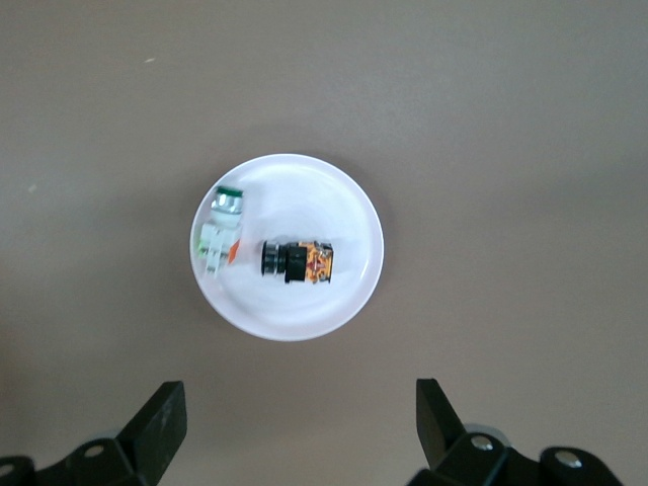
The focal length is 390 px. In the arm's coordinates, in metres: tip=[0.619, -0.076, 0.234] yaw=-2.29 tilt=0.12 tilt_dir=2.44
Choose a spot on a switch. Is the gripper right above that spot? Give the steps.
Switch: at (299, 262)
Going straight down, the gripper lands at: (312, 256)
Offset right in the picture ≈ -0.012 m
Offset up in the picture ≈ -0.005 m
Picture right, in the arm's axes = (cos(yaw), sin(yaw)) = (cos(-2.29), sin(-2.29)) = (-0.659, -0.752)
Picture up, in the arm's axes = (-sin(yaw), cos(yaw)) = (0.752, -0.659)
Move = offset right × picture right + offset up × picture up = -0.012 × (-0.659, -0.752) + (-0.005) × (0.752, -0.659) = (0.004, 0.012) m
New position = tip + move = (0.619, -0.076) + (0.004, 0.012) = (0.623, -0.064) m
Length of the move = √(0.004² + 0.012²) = 0.013 m
Lined up (within 0.02 m)? 0.013 < 0.02, so yes
